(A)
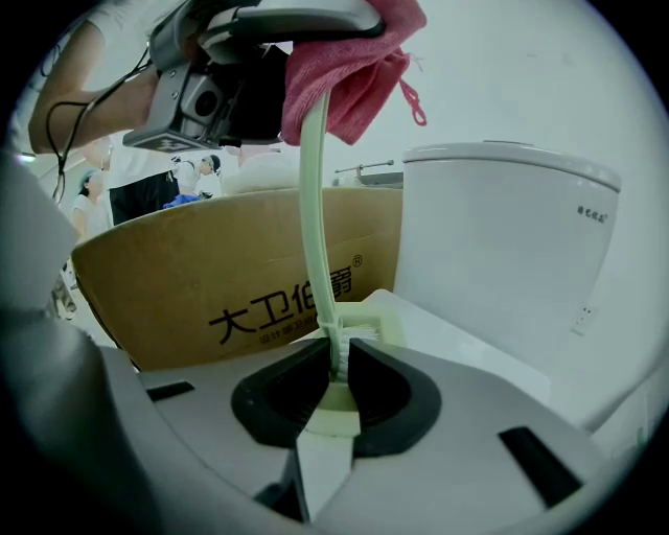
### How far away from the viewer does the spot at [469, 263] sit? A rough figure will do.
8 inches

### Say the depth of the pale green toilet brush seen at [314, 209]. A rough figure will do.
3 inches

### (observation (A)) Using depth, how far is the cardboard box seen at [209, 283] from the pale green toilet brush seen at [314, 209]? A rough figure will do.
11 inches

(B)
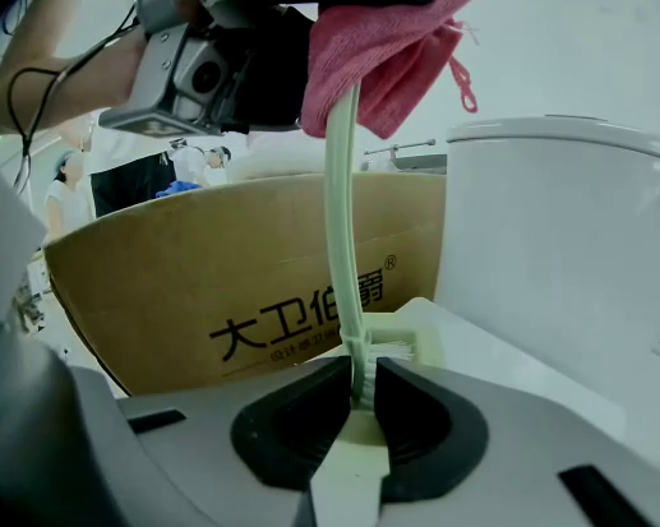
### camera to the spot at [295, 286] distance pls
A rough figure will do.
13 inches

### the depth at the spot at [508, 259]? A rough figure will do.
8 inches

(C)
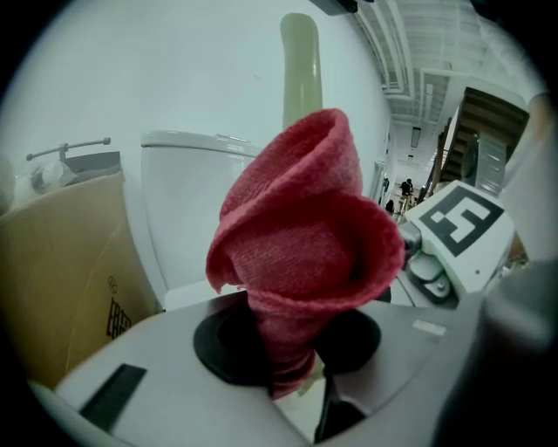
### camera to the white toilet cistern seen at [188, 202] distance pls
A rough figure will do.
9 inches

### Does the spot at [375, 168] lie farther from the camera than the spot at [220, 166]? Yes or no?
Yes

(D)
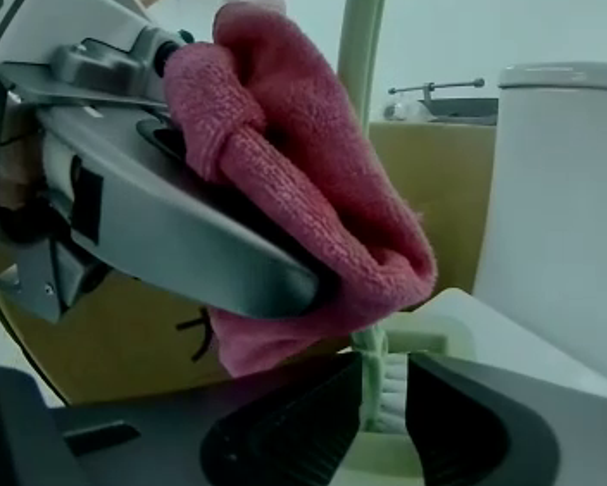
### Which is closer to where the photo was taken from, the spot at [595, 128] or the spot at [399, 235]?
The spot at [399, 235]

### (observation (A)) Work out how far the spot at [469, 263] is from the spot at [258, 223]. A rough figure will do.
14 inches

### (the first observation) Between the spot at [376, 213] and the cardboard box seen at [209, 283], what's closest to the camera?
The cardboard box seen at [209, 283]

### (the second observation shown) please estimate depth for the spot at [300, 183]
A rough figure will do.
11 inches

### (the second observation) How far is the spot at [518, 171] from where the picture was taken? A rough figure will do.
6 inches

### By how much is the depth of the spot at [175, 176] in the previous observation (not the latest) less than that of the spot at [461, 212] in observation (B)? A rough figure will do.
2 inches

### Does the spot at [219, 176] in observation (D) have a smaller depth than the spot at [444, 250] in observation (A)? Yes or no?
Yes

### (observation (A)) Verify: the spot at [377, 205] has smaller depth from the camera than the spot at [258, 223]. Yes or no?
No

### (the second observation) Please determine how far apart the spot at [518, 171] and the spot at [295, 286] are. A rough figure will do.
15 inches

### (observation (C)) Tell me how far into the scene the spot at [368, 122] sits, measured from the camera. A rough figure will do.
46 inches

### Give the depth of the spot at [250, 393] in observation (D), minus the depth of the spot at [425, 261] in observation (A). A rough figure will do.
-8 inches

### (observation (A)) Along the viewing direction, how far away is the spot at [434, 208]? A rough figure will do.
9 inches

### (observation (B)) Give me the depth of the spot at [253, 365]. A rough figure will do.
13 inches

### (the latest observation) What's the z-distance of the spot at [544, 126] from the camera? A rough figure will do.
7 inches

